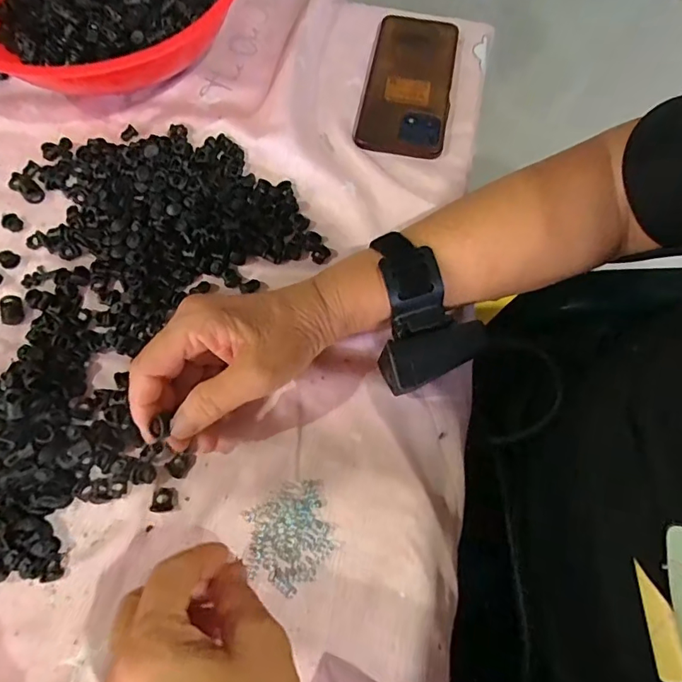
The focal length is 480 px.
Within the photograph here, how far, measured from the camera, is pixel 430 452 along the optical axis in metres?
0.326

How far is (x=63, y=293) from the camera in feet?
1.160

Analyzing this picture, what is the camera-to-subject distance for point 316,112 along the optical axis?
0.403m

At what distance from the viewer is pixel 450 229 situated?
0.300 m

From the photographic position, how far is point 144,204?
0.366 meters

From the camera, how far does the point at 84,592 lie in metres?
0.306

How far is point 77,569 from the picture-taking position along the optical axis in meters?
0.310

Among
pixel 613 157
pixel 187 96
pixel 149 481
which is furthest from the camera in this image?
pixel 187 96

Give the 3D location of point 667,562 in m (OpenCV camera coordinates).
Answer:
(0.150, 0.099, 0.231)

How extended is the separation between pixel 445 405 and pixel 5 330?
0.317 metres

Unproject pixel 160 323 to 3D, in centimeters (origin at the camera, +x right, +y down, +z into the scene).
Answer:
(-12.7, -1.5, 34.6)

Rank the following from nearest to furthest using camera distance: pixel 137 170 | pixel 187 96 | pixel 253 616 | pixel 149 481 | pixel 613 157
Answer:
pixel 253 616
pixel 613 157
pixel 149 481
pixel 137 170
pixel 187 96

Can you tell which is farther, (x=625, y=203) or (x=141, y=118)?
(x=141, y=118)

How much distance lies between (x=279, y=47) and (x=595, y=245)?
1.099ft

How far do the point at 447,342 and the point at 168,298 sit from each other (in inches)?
7.80

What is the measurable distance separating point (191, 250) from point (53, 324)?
4.20 inches

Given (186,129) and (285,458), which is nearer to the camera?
(285,458)

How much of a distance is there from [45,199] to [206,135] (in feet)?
0.455

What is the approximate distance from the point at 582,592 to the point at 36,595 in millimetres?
325

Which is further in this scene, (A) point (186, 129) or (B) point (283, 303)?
(A) point (186, 129)

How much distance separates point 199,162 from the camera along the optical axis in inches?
14.75

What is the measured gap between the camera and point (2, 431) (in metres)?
0.319

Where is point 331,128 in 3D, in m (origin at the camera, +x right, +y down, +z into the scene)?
(-0.008, -0.188, 0.401)
